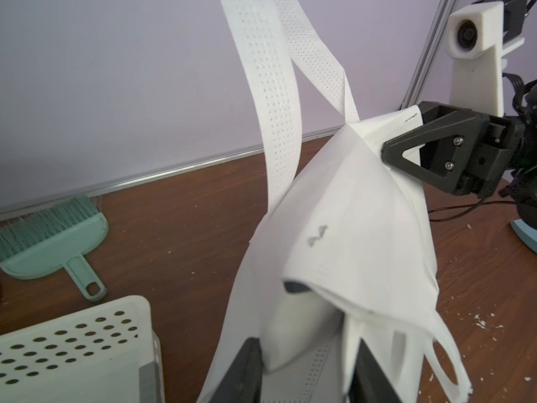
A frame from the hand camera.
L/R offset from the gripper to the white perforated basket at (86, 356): Left by 22.1 centimetres
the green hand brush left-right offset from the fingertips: Left by 36.2 centimetres
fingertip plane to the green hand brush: 21.0 centimetres
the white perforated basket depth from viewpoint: 24.7 centimetres
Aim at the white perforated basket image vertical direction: Down
